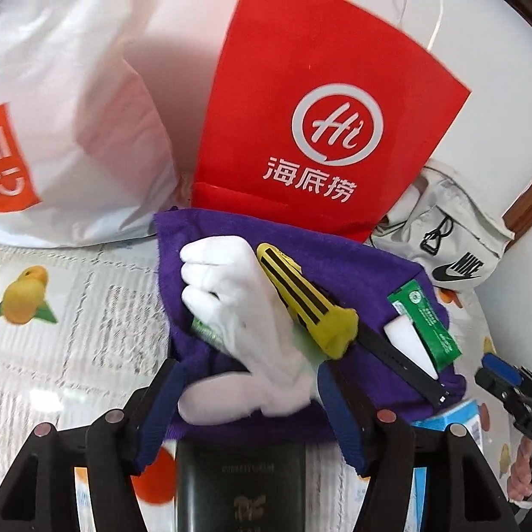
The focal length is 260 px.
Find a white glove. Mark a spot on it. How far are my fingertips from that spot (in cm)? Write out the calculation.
Where the fingertips would meet: pixel (249, 365), depth ~ 13.1 cm
White glove: pixel (237, 299), depth ~ 16.5 cm
Ahead = object depth - fingertip depth = 16.5 - 13.1 = 3.4 cm
Right of the fingertips ~ -0.8 cm
Down from the fingertips ~ -3.3 cm
Straight-line distance = sqrt(ahead**2 + right**2 + down**2) = sqrt(3.4**2 + (-0.8)**2 + (-3.3)**2) = 4.8 cm
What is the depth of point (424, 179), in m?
0.260
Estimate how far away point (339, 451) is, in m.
0.201
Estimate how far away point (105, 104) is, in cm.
11.1
